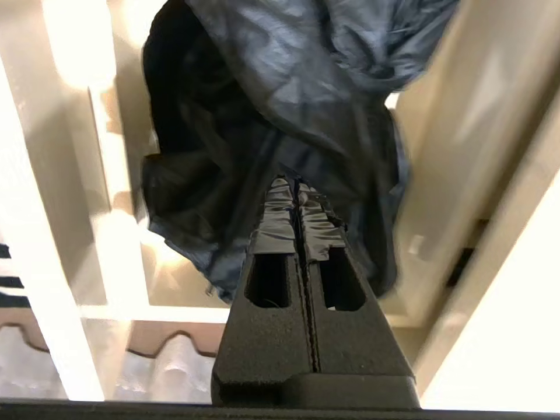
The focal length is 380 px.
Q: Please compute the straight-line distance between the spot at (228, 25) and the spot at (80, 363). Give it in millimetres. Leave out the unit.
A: 186
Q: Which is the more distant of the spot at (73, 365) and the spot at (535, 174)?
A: spot at (73, 365)
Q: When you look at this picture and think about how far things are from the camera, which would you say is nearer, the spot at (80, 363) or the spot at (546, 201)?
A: spot at (546, 201)
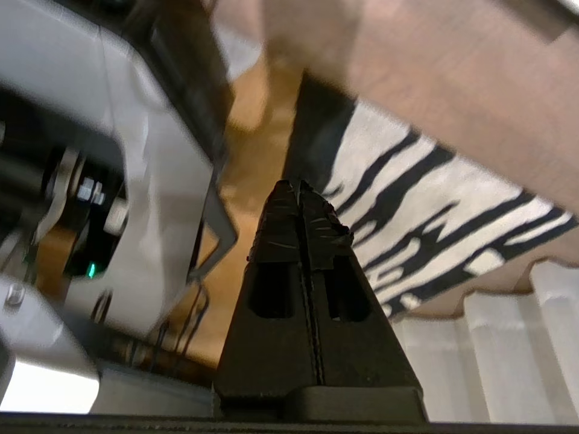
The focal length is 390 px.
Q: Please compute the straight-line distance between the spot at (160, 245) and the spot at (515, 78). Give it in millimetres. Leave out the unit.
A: 515
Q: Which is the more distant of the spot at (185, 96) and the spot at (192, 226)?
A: spot at (192, 226)
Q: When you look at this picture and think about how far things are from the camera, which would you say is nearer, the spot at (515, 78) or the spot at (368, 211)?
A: spot at (515, 78)
